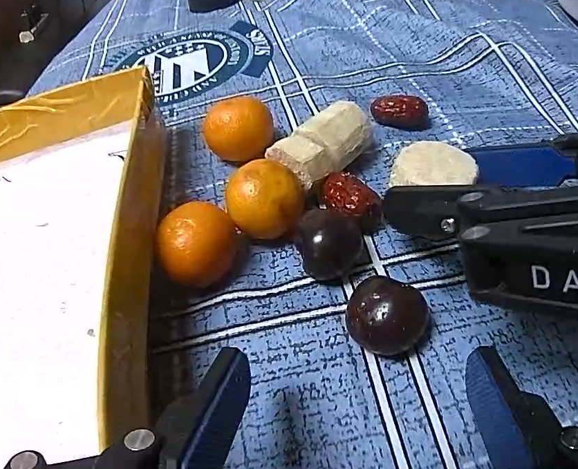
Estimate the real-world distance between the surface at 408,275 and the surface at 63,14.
approximately 1.606 metres

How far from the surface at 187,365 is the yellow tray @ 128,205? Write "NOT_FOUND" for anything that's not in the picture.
approximately 0.062 metres

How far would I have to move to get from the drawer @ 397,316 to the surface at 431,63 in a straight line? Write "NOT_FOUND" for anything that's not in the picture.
NOT_FOUND

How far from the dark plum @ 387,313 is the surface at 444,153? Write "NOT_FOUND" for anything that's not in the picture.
approximately 0.075 metres

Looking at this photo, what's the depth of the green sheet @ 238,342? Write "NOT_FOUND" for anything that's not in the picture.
NOT_FOUND

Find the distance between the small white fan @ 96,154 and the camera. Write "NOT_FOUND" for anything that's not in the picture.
NOT_FOUND

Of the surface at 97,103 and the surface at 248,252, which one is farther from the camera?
the surface at 97,103

